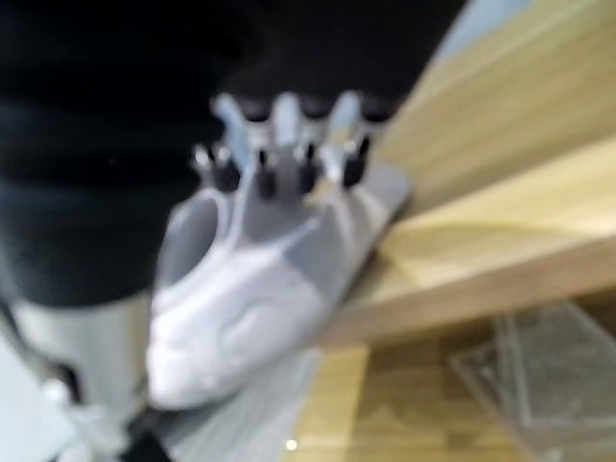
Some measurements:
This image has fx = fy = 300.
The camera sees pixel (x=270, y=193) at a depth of 6.4 in.
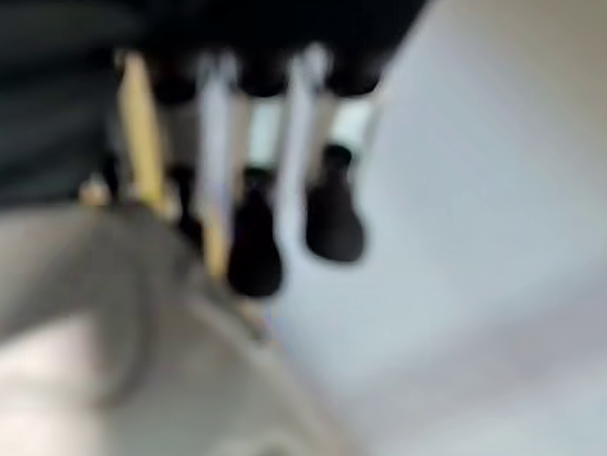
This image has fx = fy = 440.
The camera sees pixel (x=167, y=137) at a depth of 3.4 in.
